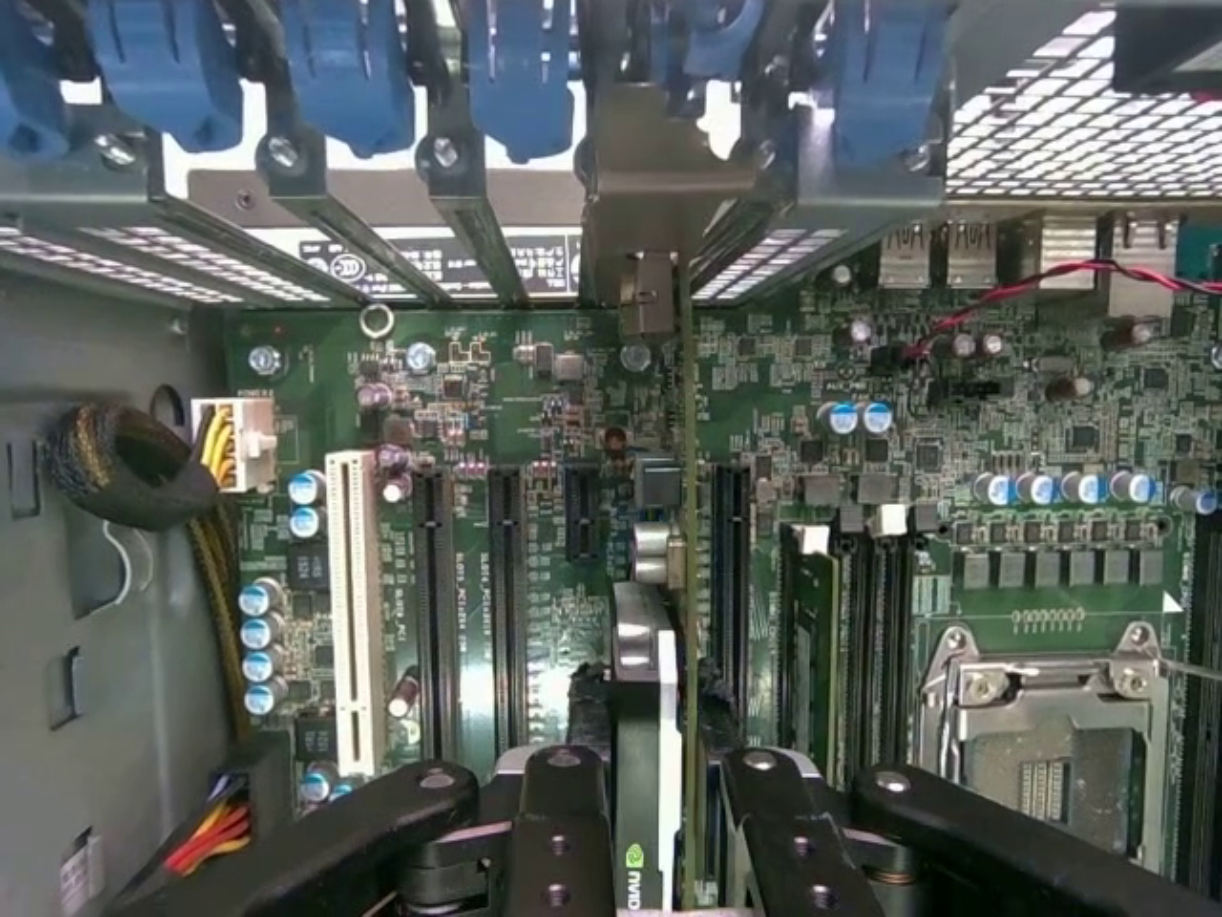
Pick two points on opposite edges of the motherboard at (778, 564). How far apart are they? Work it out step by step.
Actual size ~ 27.3 cm
Endpoints: (243, 540), (1193, 584)
Size in pixels = sqrt((1193 - 243)**2 + (584 - 540)**2) = 951 px
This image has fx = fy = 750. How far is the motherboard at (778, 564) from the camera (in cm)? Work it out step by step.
Depth = focal length * actual size / size in pixels = 750 * 27.3 / 951 = 21.5 cm
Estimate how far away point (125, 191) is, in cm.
9.4
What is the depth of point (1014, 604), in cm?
21.7
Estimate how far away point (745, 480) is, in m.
0.20
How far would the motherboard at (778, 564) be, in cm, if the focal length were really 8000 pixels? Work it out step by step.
Depth = focal length * actual size / size in pixels = 8000 * 27.3 / 951 = 229.7 cm
